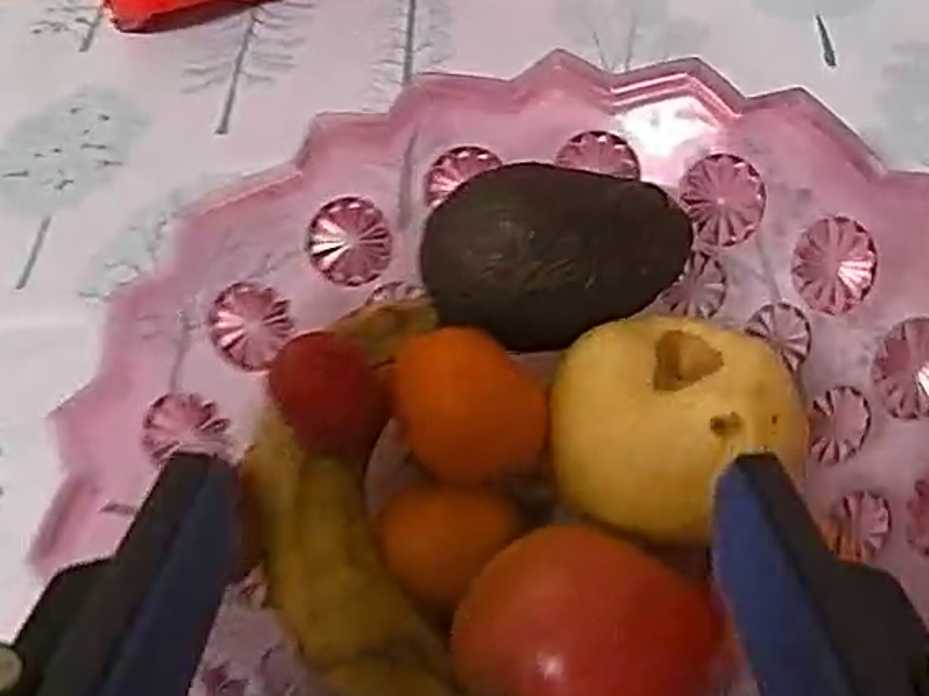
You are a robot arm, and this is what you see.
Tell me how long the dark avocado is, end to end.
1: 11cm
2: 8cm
2

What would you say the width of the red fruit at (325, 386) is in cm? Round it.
3cm.

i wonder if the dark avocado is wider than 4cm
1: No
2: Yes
2

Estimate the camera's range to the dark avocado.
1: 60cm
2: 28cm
2

